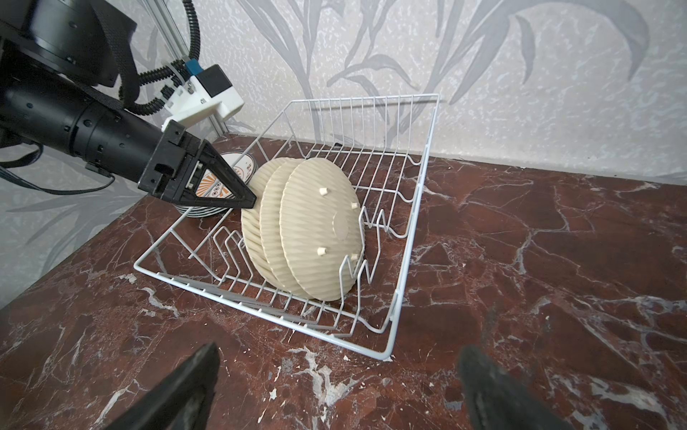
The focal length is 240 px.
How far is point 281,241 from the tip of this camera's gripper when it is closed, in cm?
19.1

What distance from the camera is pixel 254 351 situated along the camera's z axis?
0.327 m

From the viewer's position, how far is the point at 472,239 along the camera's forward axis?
0.378m

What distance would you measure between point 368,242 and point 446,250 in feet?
0.396

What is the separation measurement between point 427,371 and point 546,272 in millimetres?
208

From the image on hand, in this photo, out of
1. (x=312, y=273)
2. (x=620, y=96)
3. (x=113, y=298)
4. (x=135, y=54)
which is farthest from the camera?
(x=135, y=54)

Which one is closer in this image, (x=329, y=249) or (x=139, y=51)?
(x=329, y=249)

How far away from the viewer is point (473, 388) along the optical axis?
84mm

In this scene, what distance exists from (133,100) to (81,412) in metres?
0.385

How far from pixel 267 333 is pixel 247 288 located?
3.28 inches

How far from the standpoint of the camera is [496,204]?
41.2 centimetres

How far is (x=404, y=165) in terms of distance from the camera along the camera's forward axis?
0.526 meters

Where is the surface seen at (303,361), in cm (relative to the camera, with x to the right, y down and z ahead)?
(-4.1, 17.2, 30.8)

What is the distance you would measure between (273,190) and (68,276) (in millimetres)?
543

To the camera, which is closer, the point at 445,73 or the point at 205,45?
the point at 445,73

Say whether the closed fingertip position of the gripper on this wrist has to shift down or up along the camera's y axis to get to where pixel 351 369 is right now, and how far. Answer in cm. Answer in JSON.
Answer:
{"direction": "down", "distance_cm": 12.2}

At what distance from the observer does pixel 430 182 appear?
47.5 centimetres

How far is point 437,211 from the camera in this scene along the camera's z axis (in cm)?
42.6

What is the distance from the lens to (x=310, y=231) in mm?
286

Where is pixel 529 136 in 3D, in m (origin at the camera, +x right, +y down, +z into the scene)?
(0.372, -0.143, 0.461)

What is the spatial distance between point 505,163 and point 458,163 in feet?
0.298

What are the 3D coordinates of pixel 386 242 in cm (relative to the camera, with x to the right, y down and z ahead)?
(8.5, 4.0, 40.3)

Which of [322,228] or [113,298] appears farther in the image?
[113,298]

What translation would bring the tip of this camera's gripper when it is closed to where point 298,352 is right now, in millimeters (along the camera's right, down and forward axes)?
(-50, 115, 222)

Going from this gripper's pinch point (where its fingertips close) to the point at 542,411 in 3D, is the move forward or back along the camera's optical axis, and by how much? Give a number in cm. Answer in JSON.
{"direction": "back", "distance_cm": 3.3}

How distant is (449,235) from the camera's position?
38.9 centimetres

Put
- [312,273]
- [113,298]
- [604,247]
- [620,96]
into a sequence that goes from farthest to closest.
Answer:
1. [113,298]
2. [620,96]
3. [604,247]
4. [312,273]
